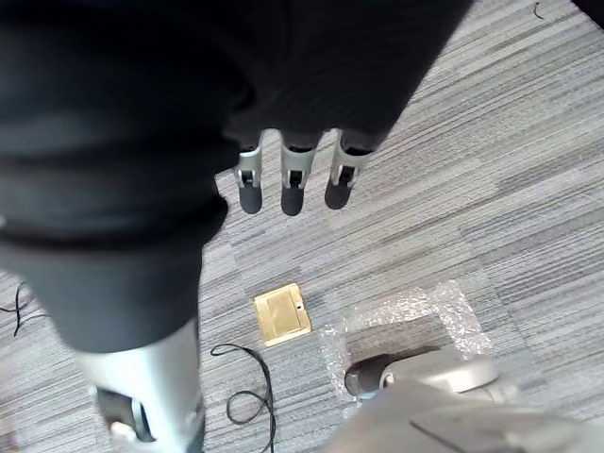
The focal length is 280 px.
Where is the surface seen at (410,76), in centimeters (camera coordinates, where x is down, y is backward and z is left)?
(-3.7, -6.6, -2.7)

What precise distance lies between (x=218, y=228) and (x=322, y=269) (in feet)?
1.795

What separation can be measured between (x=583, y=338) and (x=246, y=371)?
1.972ft

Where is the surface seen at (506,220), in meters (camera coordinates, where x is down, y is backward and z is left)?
(-0.034, -0.533, -0.396)

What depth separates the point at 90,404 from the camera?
2.230ft

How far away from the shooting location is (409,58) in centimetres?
6.0

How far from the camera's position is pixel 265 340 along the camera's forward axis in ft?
1.956

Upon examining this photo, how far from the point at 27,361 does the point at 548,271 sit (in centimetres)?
123.5

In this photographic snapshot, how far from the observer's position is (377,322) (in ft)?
1.795

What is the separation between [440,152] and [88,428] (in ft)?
3.324

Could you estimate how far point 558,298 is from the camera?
484 millimetres

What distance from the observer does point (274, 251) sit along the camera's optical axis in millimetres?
642

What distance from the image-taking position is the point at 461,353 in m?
0.502

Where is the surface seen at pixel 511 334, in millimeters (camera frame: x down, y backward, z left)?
(164, -488, -373)

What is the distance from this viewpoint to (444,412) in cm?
18.0

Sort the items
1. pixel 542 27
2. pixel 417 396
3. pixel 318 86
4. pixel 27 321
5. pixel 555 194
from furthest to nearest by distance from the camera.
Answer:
pixel 27 321
pixel 542 27
pixel 555 194
pixel 417 396
pixel 318 86

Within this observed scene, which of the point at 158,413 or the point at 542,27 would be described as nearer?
the point at 158,413

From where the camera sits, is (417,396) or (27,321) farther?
(27,321)

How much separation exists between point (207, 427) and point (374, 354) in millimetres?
377

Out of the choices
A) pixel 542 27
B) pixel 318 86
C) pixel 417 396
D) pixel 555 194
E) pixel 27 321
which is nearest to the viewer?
pixel 318 86

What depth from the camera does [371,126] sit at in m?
0.078

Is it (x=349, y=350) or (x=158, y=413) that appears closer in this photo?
(x=158, y=413)

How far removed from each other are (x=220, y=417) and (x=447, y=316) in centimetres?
49.2
